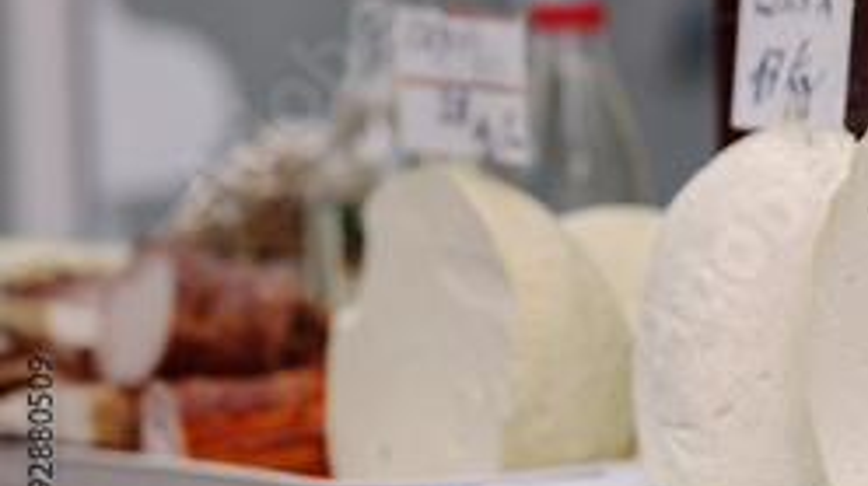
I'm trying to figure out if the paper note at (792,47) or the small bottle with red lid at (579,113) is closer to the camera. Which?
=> The paper note.
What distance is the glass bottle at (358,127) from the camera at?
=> 2.01 metres.
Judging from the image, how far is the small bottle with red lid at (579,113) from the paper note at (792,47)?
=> 0.43 metres.
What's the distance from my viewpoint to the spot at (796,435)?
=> 1.51 metres.
